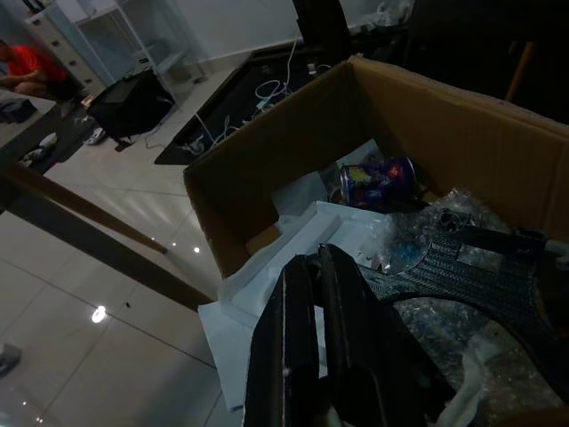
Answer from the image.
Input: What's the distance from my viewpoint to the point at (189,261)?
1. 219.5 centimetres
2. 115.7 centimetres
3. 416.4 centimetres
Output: 2
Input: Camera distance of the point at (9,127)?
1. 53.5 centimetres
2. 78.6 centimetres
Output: 1
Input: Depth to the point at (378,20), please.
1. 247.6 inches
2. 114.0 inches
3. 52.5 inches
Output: 3
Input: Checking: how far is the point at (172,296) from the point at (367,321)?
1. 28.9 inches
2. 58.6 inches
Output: 1
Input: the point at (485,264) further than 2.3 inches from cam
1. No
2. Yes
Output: 2
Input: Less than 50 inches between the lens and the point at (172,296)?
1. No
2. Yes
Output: 2
